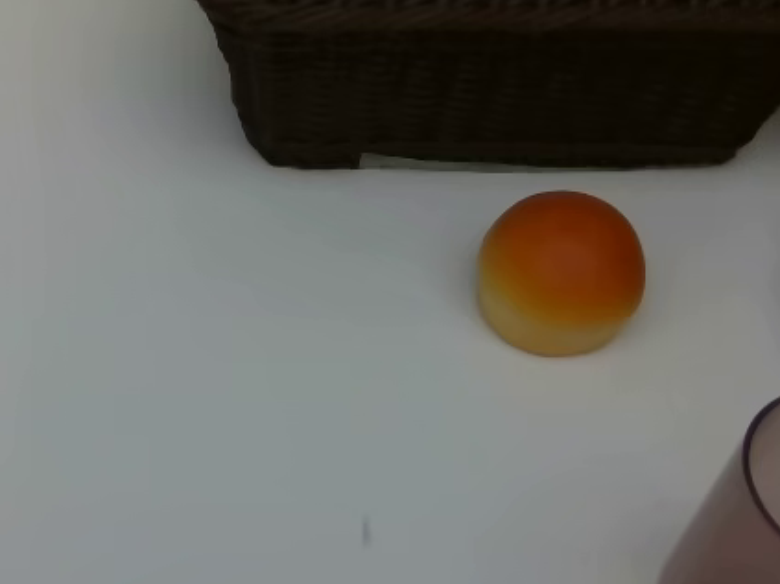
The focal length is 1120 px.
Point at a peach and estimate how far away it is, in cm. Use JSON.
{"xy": [561, 269], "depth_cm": 44.0}
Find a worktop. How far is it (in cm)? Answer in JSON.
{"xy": [102, 422], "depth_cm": 44.3}
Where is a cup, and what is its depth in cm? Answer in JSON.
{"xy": [756, 537], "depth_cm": 31.0}
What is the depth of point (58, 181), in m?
0.522
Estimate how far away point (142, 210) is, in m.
0.512
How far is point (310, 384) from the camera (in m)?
0.456
